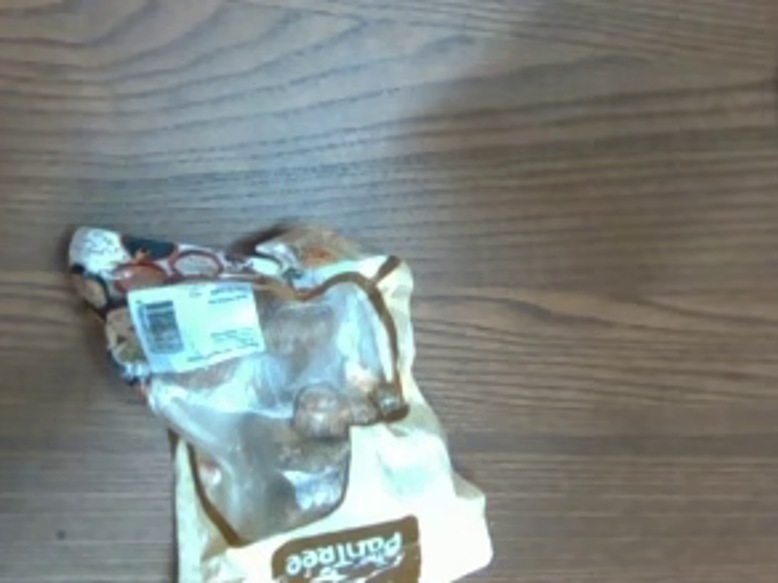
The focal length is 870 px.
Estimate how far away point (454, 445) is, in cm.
42.5
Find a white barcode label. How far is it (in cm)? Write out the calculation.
Location: (193, 318)
Edges: (140, 335), (255, 311)
Size in pixels = sqrt((255 - 140)^2 + (335 - 311)^2) = 117 px
Physical size ≈ 4.7 cm
Depth = focal length * physical size / size in pixels = 870 * 4.7 / 117 = 34.9 cm
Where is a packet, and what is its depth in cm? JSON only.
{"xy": [329, 512], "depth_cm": 37.0}
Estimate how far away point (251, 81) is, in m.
0.386
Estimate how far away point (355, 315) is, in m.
0.376
